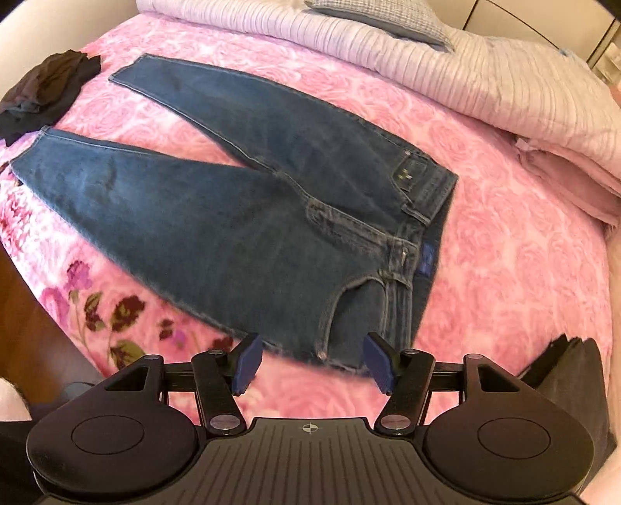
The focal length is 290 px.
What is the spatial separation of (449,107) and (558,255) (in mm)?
442

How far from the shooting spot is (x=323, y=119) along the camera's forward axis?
19.46 inches

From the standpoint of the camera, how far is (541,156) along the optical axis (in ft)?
1.659

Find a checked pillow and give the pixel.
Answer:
(388, 19)

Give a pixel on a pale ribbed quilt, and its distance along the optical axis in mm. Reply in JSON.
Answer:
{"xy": [484, 78], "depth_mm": 478}

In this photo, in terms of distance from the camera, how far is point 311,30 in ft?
1.839

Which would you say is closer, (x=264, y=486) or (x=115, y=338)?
(x=264, y=486)

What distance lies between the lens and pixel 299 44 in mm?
620

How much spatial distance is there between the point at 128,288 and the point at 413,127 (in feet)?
2.004

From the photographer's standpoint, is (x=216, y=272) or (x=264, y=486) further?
(x=216, y=272)

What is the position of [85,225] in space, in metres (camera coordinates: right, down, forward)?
(-0.366, -0.068, 0.354)

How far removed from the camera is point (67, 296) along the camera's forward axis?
313mm

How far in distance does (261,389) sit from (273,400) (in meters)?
0.019

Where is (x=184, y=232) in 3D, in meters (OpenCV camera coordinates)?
(-0.178, -0.049, 0.371)

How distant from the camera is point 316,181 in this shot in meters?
0.428

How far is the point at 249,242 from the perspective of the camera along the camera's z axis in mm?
375

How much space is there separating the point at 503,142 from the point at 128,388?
819 millimetres

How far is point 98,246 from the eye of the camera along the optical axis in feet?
1.134

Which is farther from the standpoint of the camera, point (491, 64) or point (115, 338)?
point (491, 64)
